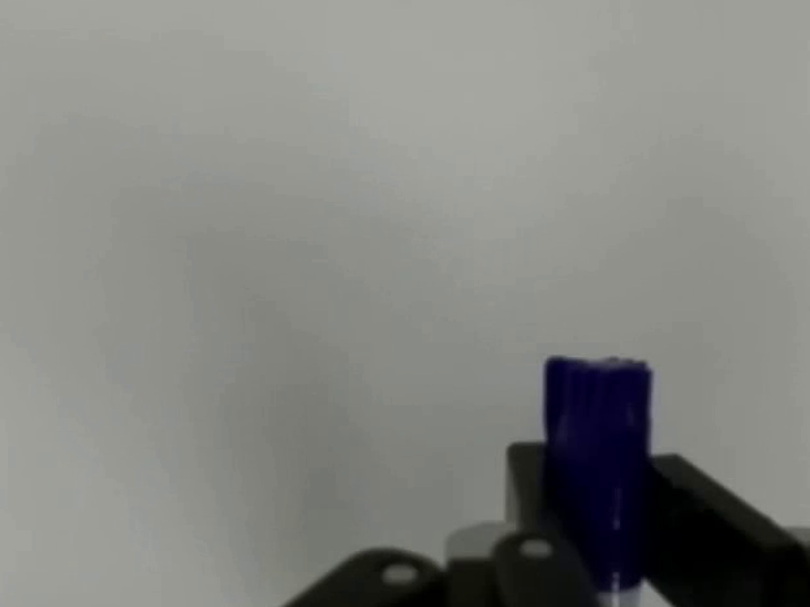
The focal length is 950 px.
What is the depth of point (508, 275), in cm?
24.9
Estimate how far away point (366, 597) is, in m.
0.115
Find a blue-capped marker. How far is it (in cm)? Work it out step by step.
Location: (597, 390)
Opposite edges: (545, 492), (644, 493)
Apparent size = sqrt((644 - 545)**2 + (493 - 492)**2) = 99 px
Real size ~ 1.7 cm
Distance from the camera = focal length * real size / apparent size = 950 * 1.7 / 99 = 16.3 cm
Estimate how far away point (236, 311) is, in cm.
25.3
